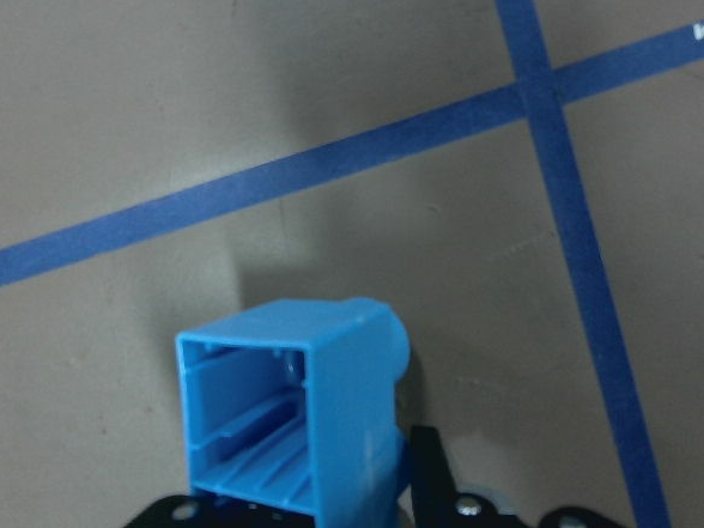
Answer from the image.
- depth reading for the surface at (x=122, y=384) (m): 0.161
- the surface at (x=265, y=368) camera depth (m): 0.148
- the surface at (x=122, y=384) distance from the surface at (x=265, y=368) (m): 0.046
- larger camera distance the surface at (x=420, y=156) or the surface at (x=333, y=462): surface at (x=420, y=156)
